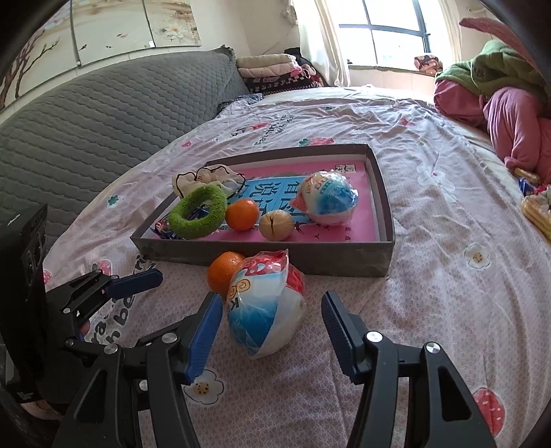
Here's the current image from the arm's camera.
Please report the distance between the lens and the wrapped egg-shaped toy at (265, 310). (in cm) 10.7
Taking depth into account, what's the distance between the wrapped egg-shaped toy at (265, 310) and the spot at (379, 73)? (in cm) 296.4
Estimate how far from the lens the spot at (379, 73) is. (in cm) 173.4
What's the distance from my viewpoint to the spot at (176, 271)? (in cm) 21.4
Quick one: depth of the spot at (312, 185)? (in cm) 18.3
